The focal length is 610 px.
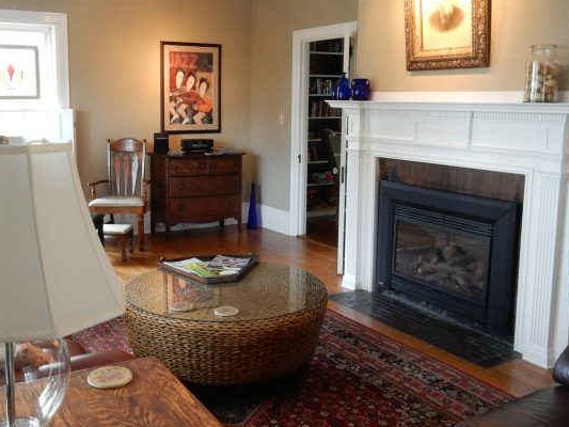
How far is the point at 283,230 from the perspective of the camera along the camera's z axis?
6436mm

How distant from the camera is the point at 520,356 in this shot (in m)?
3.48

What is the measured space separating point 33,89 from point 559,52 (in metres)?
4.58

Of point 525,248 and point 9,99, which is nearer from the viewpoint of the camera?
point 525,248

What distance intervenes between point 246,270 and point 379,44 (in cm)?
197

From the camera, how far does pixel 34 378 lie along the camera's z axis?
3.92ft

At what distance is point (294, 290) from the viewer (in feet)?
10.2

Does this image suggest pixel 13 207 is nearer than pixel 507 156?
Yes

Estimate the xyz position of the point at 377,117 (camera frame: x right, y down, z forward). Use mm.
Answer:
(646, -670, 4264)

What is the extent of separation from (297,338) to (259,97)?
13.8ft

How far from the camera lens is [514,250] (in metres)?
3.54

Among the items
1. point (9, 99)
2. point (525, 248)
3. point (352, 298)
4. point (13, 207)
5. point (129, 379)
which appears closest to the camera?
point (13, 207)

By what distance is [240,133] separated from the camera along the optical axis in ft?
22.1

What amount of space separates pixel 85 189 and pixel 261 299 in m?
3.60

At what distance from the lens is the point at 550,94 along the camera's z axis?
3206 mm

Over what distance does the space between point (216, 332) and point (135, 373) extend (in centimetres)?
110

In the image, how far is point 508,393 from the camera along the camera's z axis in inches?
120

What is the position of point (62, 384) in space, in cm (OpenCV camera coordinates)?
(-45, 35, 121)

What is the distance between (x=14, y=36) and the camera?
5494mm

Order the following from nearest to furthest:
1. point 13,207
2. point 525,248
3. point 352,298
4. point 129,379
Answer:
point 13,207 → point 129,379 → point 525,248 → point 352,298

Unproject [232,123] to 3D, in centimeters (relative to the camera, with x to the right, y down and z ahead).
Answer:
(-58, -100, 666)

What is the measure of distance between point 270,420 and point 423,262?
6.18 feet
